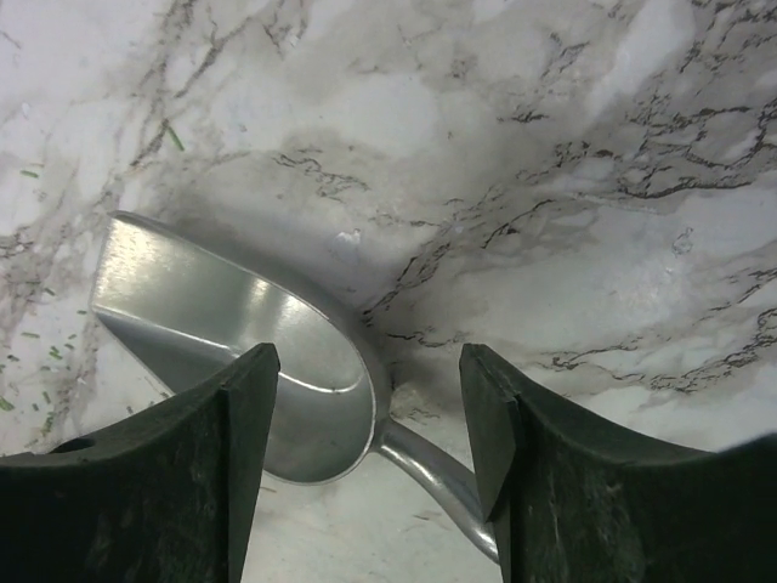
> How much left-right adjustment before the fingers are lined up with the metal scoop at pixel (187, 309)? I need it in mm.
It's 85 mm left.
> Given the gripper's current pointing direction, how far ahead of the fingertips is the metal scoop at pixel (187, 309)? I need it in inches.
Around 2.1 in to go.
